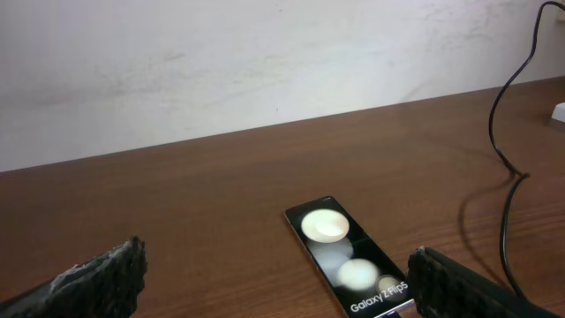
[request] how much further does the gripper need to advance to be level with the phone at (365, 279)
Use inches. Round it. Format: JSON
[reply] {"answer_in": 5}
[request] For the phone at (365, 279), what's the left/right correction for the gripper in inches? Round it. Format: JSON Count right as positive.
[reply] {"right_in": 3}
